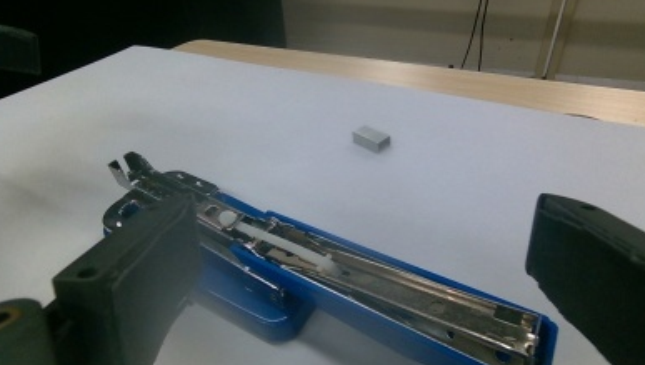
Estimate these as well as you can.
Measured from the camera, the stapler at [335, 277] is 12.7 centimetres away.
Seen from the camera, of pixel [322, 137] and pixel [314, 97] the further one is pixel [314, 97].
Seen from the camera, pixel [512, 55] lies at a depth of 124.2 centimetres.
